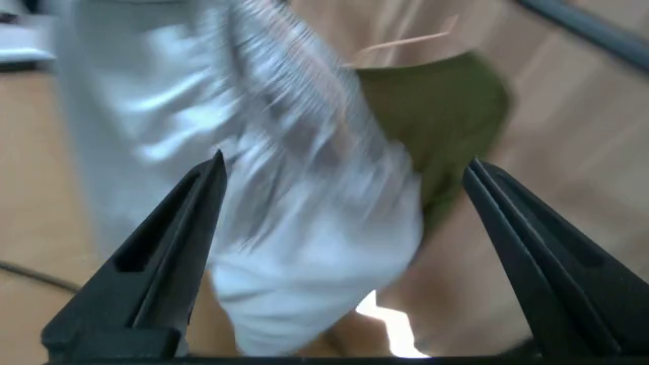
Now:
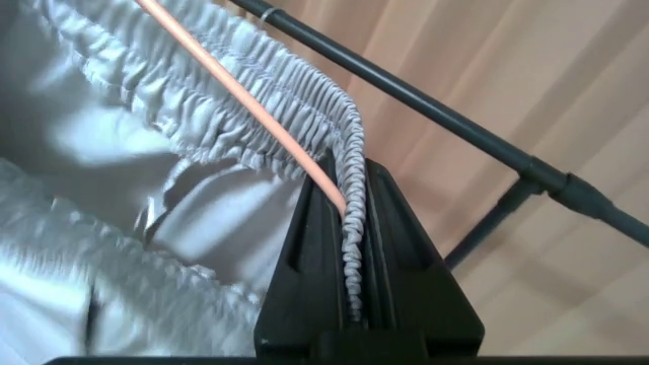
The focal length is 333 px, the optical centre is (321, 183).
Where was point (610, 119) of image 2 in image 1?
out of view
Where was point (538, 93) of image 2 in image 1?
out of view
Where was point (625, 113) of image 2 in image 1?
out of view
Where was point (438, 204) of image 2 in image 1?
[620, 224]
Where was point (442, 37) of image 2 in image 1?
out of view
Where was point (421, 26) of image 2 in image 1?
out of view
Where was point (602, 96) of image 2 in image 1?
out of view
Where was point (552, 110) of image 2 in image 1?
out of view
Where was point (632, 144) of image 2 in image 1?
out of view
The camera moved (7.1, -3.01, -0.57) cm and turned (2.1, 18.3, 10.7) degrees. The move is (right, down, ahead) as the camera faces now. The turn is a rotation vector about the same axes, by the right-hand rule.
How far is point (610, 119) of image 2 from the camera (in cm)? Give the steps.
Match in image 1: out of view, so can't triangulate
Depth by eye ≈ 50.3 cm
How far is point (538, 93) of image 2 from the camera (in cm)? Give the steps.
Match in image 1: out of view, so can't triangulate
Depth by eye ≈ 52.6 cm
